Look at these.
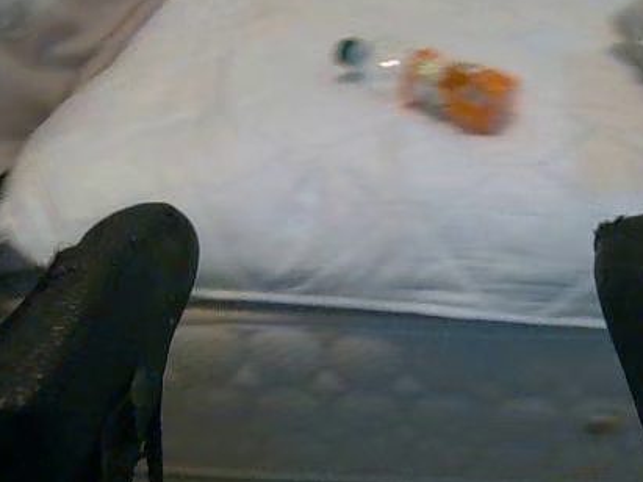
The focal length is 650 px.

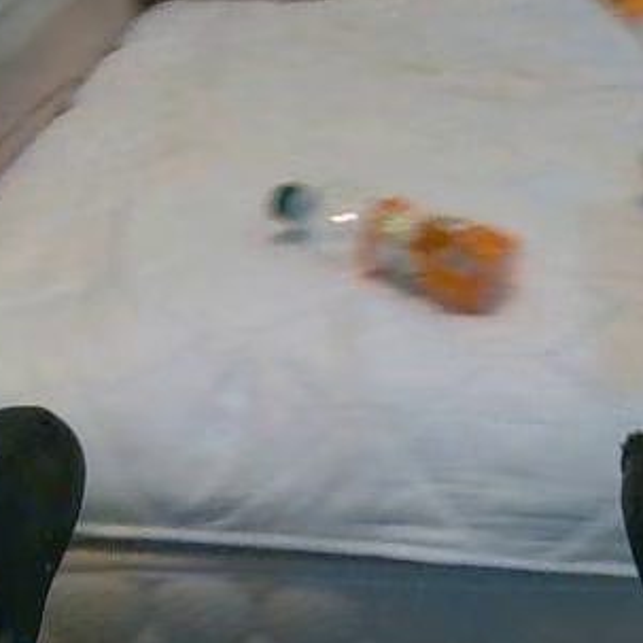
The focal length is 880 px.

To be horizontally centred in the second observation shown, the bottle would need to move left.
